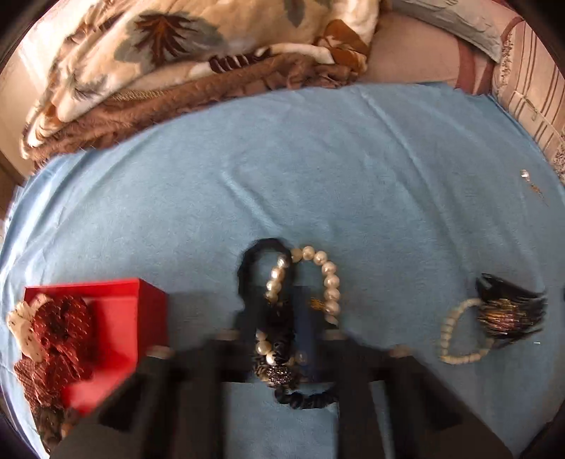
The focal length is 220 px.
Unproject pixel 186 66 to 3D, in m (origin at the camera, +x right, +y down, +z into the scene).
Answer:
(-0.125, -0.226, 0.201)

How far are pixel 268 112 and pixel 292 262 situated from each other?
7.49 inches

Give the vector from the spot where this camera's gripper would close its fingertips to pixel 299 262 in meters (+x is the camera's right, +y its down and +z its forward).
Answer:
(0.014, -0.017, 0.018)

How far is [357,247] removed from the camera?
0.485 feet

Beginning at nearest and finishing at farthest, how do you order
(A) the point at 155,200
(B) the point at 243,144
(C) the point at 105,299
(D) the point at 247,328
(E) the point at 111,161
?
1. (D) the point at 247,328
2. (C) the point at 105,299
3. (A) the point at 155,200
4. (B) the point at 243,144
5. (E) the point at 111,161

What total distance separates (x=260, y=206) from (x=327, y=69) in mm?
254

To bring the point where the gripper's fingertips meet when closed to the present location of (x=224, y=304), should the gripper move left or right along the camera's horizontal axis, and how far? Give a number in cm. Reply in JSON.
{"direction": "left", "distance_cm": 3.8}

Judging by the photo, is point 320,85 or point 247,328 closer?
point 247,328

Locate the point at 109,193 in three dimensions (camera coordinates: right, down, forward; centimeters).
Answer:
(-21.2, -5.3, 20.2)

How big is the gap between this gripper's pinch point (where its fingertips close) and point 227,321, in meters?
0.041

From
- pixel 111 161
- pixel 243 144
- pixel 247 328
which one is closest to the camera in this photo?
pixel 247 328

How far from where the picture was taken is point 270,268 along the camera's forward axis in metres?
0.148

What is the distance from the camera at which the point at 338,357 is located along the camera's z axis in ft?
0.221

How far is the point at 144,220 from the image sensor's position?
17.7cm

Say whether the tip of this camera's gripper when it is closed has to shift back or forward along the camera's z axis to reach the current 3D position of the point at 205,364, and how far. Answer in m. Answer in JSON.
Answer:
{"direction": "back", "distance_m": 0.069}

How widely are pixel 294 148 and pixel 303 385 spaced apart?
196mm

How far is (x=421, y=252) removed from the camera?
0.140m

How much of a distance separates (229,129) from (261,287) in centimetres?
18.4

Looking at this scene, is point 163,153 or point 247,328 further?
point 163,153

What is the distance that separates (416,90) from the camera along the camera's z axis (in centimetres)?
25.6

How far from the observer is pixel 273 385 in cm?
10.3

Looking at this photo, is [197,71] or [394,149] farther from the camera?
[197,71]

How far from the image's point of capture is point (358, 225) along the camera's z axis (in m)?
0.155

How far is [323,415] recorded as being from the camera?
10.0 centimetres

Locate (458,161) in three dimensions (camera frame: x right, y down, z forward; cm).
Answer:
(20.5, -8.7, 17.5)

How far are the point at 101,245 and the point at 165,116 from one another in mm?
211

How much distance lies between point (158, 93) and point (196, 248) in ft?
0.844
